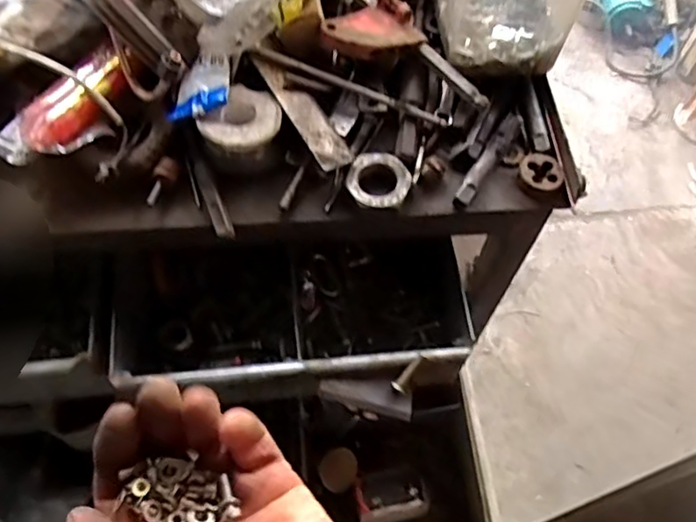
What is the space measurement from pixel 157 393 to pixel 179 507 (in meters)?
0.053

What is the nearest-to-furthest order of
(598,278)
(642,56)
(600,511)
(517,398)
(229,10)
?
1. (229,10)
2. (600,511)
3. (517,398)
4. (598,278)
5. (642,56)

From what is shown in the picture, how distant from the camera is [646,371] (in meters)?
1.306

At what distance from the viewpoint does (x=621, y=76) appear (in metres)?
1.734

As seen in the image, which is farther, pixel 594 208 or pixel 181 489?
pixel 594 208

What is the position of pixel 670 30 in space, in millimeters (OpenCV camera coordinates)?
(937, -672, 1751)

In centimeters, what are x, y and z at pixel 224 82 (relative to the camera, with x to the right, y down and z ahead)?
(-7.9, -11.4, 38.5)

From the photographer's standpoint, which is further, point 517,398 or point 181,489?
point 517,398

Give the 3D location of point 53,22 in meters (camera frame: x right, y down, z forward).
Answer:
(-0.183, -0.148, 0.373)

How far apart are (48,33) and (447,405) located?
405mm

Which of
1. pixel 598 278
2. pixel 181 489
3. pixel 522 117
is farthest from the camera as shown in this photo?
pixel 598 278

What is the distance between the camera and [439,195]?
1.281 ft

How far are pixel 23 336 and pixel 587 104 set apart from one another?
4.825 feet

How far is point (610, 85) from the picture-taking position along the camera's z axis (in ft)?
5.584

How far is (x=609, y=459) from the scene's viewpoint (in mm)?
1206

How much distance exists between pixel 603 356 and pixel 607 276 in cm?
20.6

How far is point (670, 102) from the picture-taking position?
1.707 m

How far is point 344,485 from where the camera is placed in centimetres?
54.1

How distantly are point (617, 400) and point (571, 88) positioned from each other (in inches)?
34.95

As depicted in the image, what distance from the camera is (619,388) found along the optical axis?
4.243 ft

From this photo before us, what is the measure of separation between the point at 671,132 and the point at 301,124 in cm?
151.8

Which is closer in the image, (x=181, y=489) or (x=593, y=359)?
(x=181, y=489)

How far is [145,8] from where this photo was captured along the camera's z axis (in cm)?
36.7
